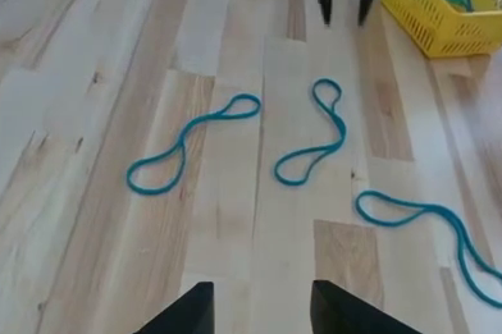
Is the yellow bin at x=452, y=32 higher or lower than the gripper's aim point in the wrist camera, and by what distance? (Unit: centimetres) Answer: up: 9.9 centimetres
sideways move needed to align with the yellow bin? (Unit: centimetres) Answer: right: 21.0 centimetres
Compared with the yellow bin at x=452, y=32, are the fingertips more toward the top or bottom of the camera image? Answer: bottom
